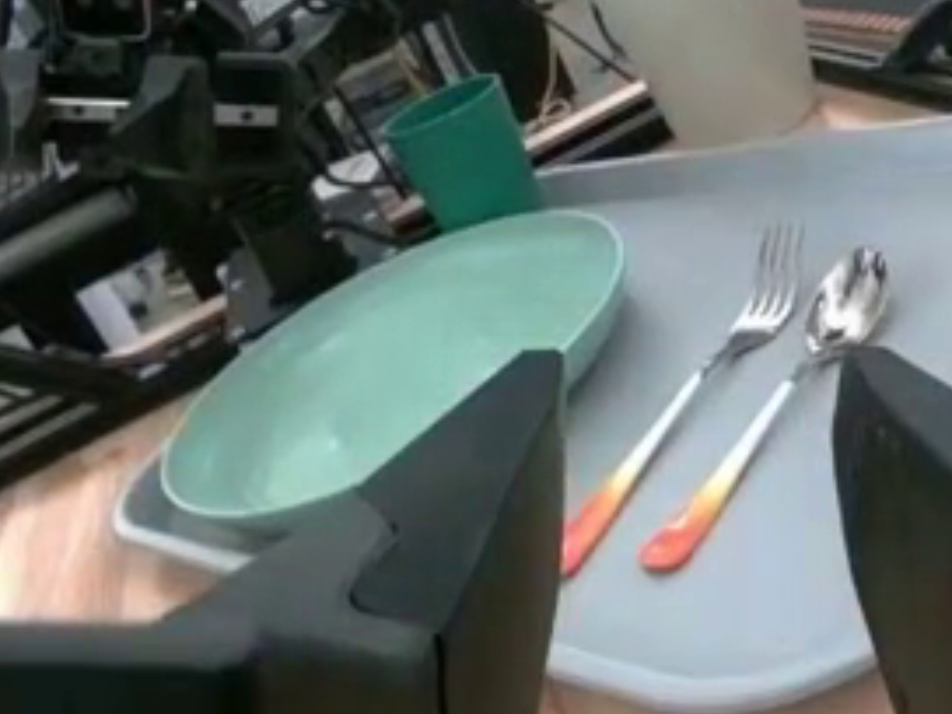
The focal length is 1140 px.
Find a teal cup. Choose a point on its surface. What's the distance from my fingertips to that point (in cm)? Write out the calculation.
Where the fingertips would meet: at (705, 402), depth ~ 10.9 cm
Teal cup: at (453, 134), depth ~ 68.7 cm
Forward = object depth - fingertip depth = 68.7 - 10.9 = 57.8 cm
Right of the fingertips ~ -9.6 cm
Down from the fingertips ~ -6.2 cm
Distance = sqrt(forward**2 + right**2 + down**2) = sqrt(57.8**2 + (-9.6)**2 + (-6.2)**2) = 58.9 cm
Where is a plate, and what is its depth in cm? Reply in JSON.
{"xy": [383, 355], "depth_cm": 64.8}
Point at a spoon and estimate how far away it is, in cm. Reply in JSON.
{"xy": [855, 288], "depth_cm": 48.4}
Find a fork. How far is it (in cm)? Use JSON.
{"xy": [771, 302], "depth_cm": 51.7}
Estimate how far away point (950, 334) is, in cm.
43.9
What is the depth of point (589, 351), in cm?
52.6
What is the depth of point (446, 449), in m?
0.083
